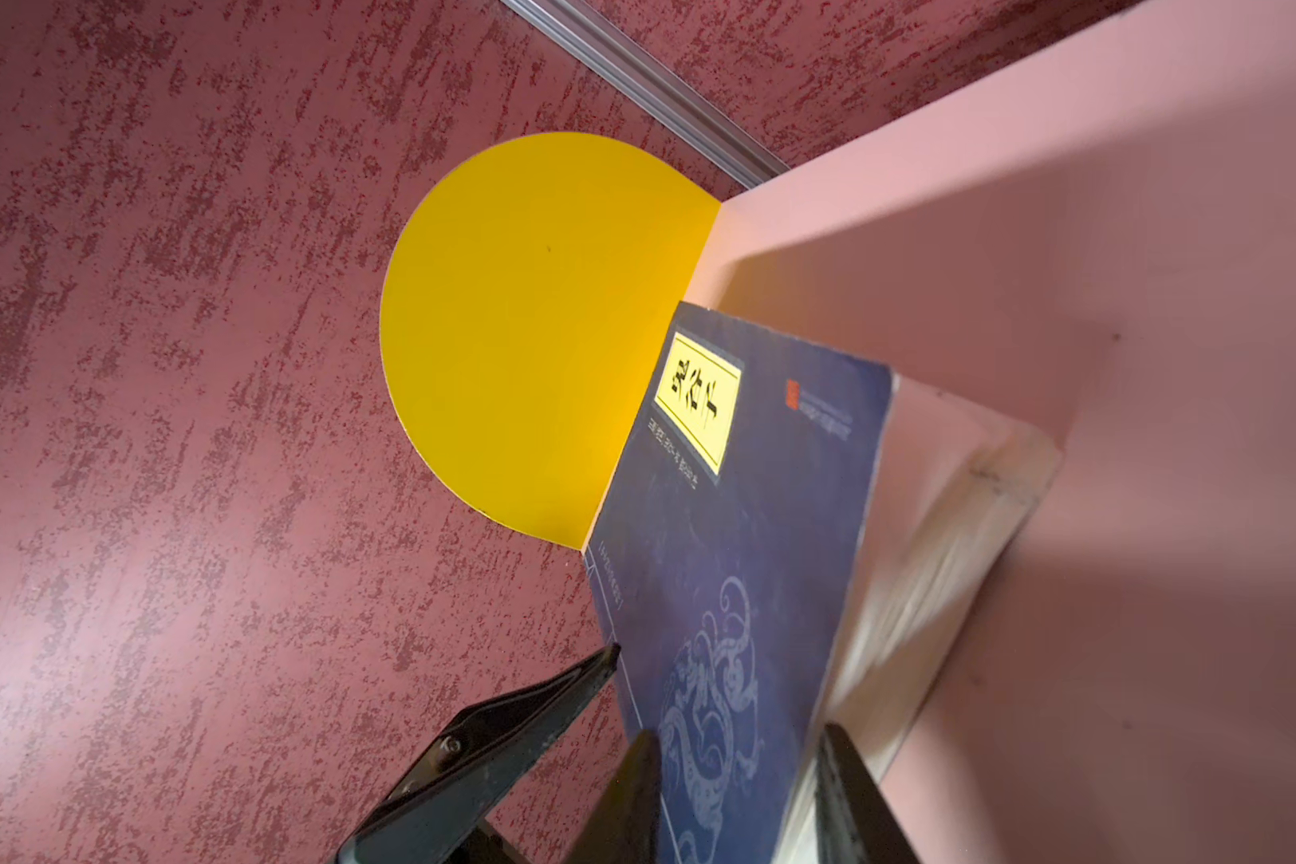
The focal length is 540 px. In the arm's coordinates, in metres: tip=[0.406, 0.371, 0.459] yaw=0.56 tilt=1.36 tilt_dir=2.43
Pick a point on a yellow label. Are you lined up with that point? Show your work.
Yellow label: pixel (699, 382)
Going straight down, the gripper lands at: (756, 769)
Error right in the image ≈ -0.019 m
Error up in the image ≈ 0.116 m
Image right, in the arm's axes = (cos(yaw), sin(yaw)) = (cos(0.56), sin(0.56)) = (0.847, 0.531)
Image up, in the arm's axes = (-sin(yaw), cos(yaw)) = (-0.531, 0.847)
Move = error right · image right + error up · image up = -0.019 · (0.847, 0.531) + 0.116 · (-0.531, 0.847) = (-0.078, 0.088) m
Goal = tip + move = (0.406, 0.371) + (-0.078, 0.088) = (0.328, 0.459) m
Distance to move = √((-0.078)² + 0.088²) = 0.118 m
Lined up (within 0.02 m)? 0.118 ≥ 0.02, so no
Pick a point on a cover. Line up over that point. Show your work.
Cover: pixel (725, 538)
Going straight down, the gripper lands at: (756, 769)
Error right in the image ≈ -0.008 m
Error up in the image ≈ 0.050 m
Image right, in the arm's axes = (cos(yaw), sin(yaw)) = (cos(0.56), sin(0.56)) = (0.847, 0.531)
Image up, in the arm's axes = (-sin(yaw), cos(yaw)) = (-0.531, 0.847)
Move = error right · image right + error up · image up = -0.008 · (0.847, 0.531) + 0.050 · (-0.531, 0.847) = (-0.033, 0.038) m
Goal = tip + move = (0.406, 0.371) + (-0.033, 0.038) = (0.373, 0.409) m
Distance to move = √((-0.033)² + 0.038²) = 0.050 m
Lined up to begin with (within 0.02 m)? 0.050 ≥ 0.02, so no
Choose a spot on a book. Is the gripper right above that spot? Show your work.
Book: pixel (815, 505)
Going straight down, the gripper lands at: (756, 769)
Error right in the image ≈ 0.029 m
Error up in the image ≈ 0.035 m
Image right, in the arm's axes = (cos(yaw), sin(yaw)) = (cos(0.56), sin(0.56)) = (0.847, 0.531)
Image up, in the arm's axes = (-sin(yaw), cos(yaw)) = (-0.531, 0.847)
Move = error right · image right + error up · image up = 0.029 · (0.847, 0.531) + 0.035 · (-0.531, 0.847) = (0.006, 0.045) m
Goal = tip + move = (0.406, 0.371) + (0.006, 0.045) = (0.412, 0.416) m
Distance to move = √(0.006² + 0.045²) = 0.045 m
Lined up (within 0.02 m)? 0.045 ≥ 0.02, so no
